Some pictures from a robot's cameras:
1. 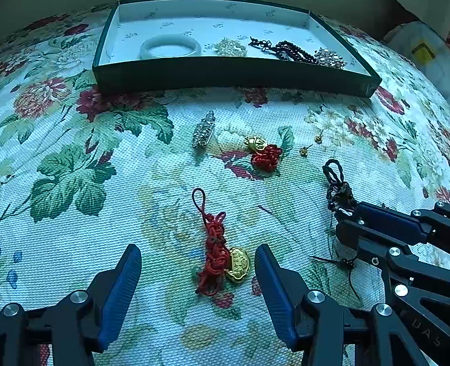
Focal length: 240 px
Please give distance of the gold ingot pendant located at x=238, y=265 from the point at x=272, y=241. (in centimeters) 3.0 cm
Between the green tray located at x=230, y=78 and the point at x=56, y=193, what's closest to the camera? the point at x=56, y=193
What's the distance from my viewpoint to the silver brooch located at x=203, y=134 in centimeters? 17.8 cm
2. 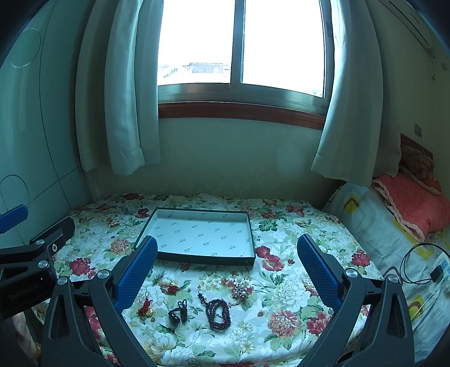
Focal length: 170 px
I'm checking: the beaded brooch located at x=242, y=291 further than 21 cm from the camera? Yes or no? yes
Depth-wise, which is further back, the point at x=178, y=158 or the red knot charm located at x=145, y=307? the point at x=178, y=158
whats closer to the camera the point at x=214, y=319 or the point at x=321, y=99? the point at x=214, y=319
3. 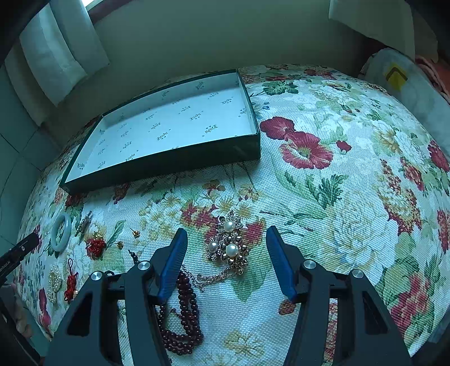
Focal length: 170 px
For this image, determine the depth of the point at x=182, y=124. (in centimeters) 24.6 cm
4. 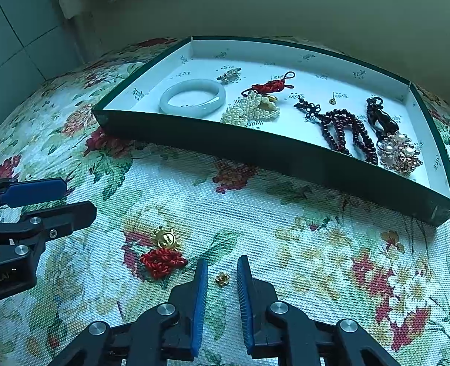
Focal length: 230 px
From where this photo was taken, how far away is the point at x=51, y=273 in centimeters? 12.4 cm
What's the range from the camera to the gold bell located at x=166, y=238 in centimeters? 13.2 cm
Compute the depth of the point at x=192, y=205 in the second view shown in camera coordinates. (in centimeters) 68.5 cm
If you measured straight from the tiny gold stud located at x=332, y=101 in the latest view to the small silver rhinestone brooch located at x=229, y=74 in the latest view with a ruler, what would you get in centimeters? 12.0 cm
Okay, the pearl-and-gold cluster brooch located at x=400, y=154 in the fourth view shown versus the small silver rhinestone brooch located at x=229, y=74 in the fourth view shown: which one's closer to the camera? the pearl-and-gold cluster brooch
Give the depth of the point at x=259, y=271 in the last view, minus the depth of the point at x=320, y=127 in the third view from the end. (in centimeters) -59.5 cm
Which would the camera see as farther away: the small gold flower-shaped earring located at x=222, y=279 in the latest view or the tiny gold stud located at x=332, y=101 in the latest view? the tiny gold stud
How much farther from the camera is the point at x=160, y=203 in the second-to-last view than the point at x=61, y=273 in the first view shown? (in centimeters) 5.6 cm
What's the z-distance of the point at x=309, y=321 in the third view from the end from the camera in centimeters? 26.0 cm
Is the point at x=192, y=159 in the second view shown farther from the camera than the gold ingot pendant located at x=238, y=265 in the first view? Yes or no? yes
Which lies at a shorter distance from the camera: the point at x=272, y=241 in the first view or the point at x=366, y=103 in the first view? the point at x=272, y=241 in the first view
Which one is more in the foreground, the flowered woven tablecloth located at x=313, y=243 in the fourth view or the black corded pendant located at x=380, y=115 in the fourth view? the flowered woven tablecloth
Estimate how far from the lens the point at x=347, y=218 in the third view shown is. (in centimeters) 12.8 cm
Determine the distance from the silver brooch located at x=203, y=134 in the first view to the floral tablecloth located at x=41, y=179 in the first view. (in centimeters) 13.1 cm
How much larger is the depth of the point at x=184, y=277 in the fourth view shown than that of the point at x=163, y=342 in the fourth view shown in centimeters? 6.4 cm
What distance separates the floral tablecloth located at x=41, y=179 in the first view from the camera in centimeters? 14.6 cm
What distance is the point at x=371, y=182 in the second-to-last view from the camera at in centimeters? 13.9 cm
